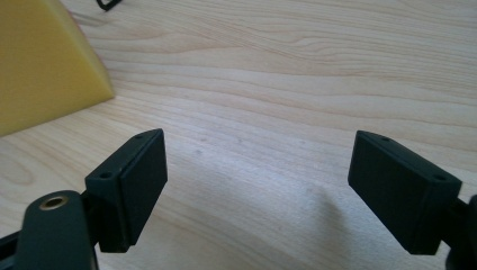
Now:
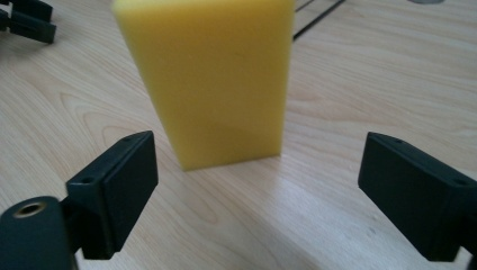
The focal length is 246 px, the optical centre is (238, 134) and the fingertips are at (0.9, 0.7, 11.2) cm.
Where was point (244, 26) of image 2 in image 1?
out of view
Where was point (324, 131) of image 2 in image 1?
[166, 64]
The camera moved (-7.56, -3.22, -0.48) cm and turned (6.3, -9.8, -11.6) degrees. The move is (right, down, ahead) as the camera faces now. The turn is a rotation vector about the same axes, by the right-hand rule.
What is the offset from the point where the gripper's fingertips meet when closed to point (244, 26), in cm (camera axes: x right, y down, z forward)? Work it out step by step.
In image 1: out of view, so can't triangulate
Estimated depth ≈ 9.7 cm
Right of the camera = (x − centre x) × depth / focal length = (244 − 238) × 9.7 / 246 = 0.2 cm
Down from the camera = (y − centre y) × depth / focal length = (26 − 134) × 9.7 / 246 = -4.3 cm
From the fingertips = (right, down, depth) − fingertips = (0.2, -4.3, 9.7) − (0.9, 0.7, 11.2) = (-0.7, -5.0, -1.5) cm
Is that point where the fingertips would close? no
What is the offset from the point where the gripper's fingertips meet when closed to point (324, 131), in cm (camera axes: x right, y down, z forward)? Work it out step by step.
In image 1: (166, 64)
Lens distortion: small
Corrected for the turn = (166, 64) rotated by (-6.3, 9.8, 11.6) degrees = (223, 86)
Shift in x = 223 − 324 = -101 px
Pixels from centre = 223 − 238 = -15 px
Depth = (focal length × move right − pixels from centre × move ahead) / shift = (246 × (-7.56) − (-15) × (-0.48)) / (-101) = (-1859.76 − 7.2) / (-101) = -1866.96 / (-101) = 18.5 cm
Right of the camera = (x − centre x) × depth / focal length = (324 − 238) × 18.5 / 246 = 6.5 cm
Down from the camera = (y − centre y) × depth / focal length = (131 − 134) × 18.5 / 246 = -0.2 cm
From the fingertips = (right, down, depth) − fingertips = (6.5, -0.2, 18.5) − (0.9, 0.7, 11.2) = (5.6, -0.9, 7.3) cm
Is that point where the fingertips would close? no
